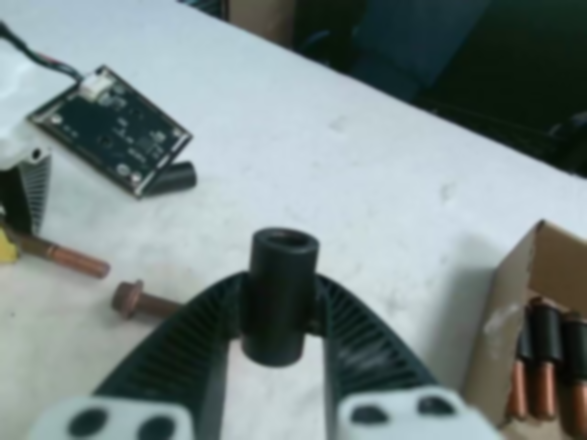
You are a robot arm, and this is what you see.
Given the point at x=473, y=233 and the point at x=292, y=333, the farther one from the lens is the point at x=473, y=233.
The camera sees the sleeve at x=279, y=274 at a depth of 4.6 inches.
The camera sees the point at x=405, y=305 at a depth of 9.8 inches.
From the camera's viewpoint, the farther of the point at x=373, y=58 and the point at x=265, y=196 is the point at x=373, y=58.
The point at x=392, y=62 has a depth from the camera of 16.6 inches.
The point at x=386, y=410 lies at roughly 2.9 inches from the camera.
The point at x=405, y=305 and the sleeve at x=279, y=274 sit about 6.1 inches from each other.
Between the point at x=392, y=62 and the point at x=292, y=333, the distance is 14.5 inches.
